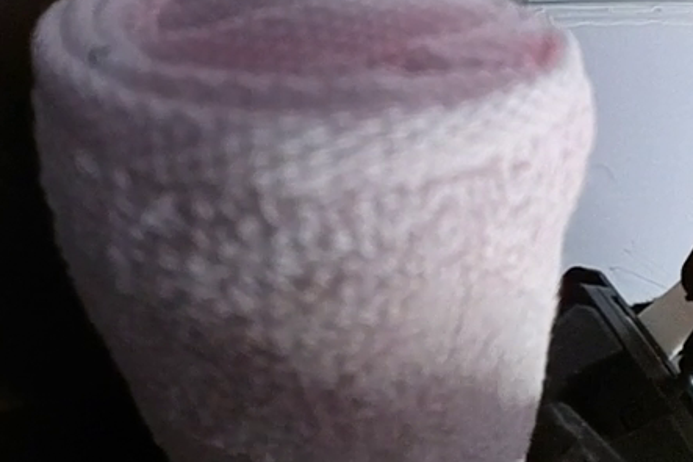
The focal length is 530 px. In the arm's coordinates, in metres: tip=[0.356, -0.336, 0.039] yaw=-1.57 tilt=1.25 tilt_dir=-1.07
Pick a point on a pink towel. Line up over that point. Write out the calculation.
Pink towel: pixel (313, 154)
Where the gripper would land: (240, 404)
Gap right in the picture: about -0.053 m (as if seen from straight overhead; perspective puts the point's pixel right of the landing spot)
Gap up in the picture: about 0.051 m
Picture right, in the arm's axes = (cos(yaw), sin(yaw)) = (cos(-1.57), sin(-1.57)) = (0.001, -1.000)
Picture up, in the arm's axes = (-sin(yaw), cos(yaw)) = (1.000, 0.001)
Move = gap right * picture right + gap up * picture up = -0.053 * (0.001, -1.000) + 0.051 * (1.000, 0.001) = (0.051, 0.053) m
New position = tip + move = (0.356, -0.336) + (0.051, 0.053) = (0.407, -0.283) m
Length of the move = sqrt(0.051^2 + 0.053^2) = 0.074 m
Lined up before the move (within 0.02 m)? 0.074 >= 0.02, so no
